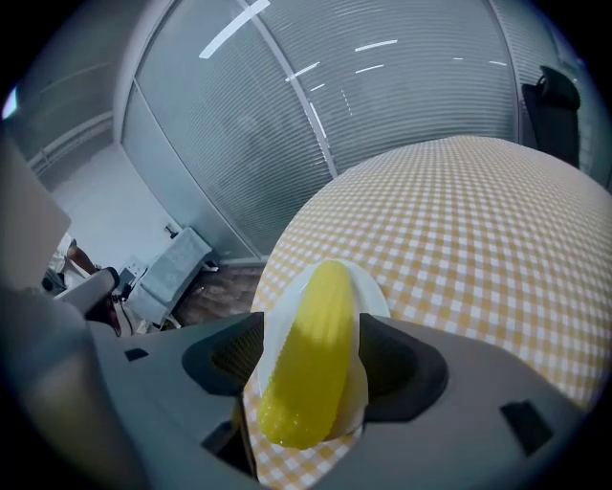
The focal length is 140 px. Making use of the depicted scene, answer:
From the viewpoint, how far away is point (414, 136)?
477mm

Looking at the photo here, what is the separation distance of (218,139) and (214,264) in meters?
1.87

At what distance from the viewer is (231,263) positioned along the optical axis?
1.90m

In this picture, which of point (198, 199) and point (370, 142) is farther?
point (198, 199)

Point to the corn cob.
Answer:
(311, 360)

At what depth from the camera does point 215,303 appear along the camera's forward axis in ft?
4.71

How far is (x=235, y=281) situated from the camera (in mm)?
1587

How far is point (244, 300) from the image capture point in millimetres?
1299

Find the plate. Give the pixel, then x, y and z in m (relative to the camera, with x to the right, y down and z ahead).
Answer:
(369,295), at (0.059, 0.048, 0.128)

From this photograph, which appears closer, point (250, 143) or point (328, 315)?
point (328, 315)

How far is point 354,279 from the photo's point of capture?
14.8cm

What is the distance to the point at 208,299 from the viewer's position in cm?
156.1

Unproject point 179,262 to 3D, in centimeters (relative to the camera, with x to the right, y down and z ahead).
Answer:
(-157.2, 21.7, 142.8)

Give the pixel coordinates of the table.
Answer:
[478, 239]

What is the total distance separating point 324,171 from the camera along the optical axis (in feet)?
2.43

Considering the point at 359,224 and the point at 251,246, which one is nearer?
the point at 359,224

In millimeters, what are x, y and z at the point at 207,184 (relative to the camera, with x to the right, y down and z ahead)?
(-823, -501, 1008)

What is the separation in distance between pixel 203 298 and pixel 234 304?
2.430 ft

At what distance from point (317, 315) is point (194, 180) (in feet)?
4.82

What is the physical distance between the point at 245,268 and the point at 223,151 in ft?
4.30
